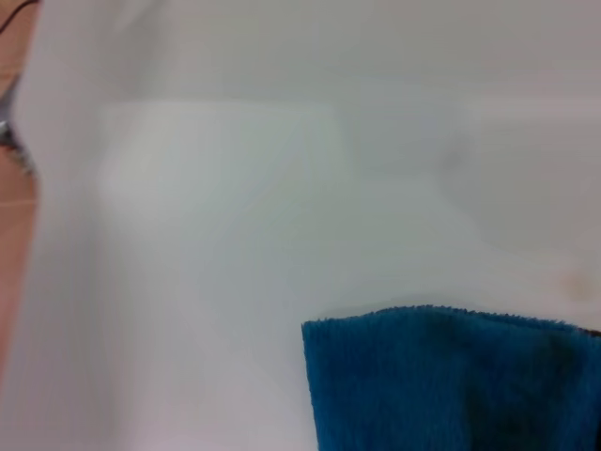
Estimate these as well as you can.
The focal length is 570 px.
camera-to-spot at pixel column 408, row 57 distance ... 28.6 centimetres
